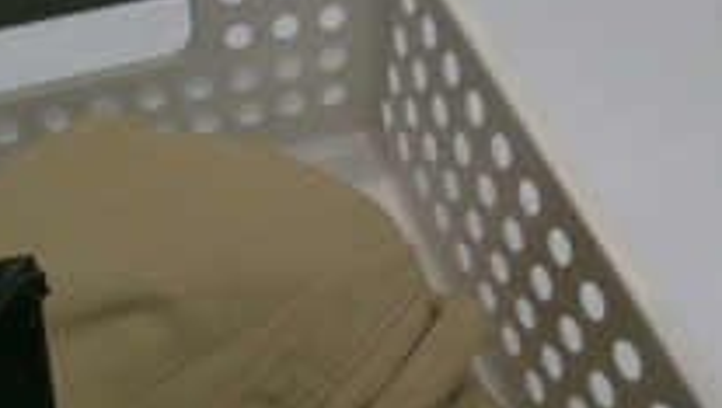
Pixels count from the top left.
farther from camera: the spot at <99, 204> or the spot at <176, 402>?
The spot at <99, 204>.
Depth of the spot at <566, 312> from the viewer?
0.178 metres.
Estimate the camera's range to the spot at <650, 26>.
0.327 metres.
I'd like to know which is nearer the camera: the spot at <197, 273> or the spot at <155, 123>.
The spot at <197, 273>.
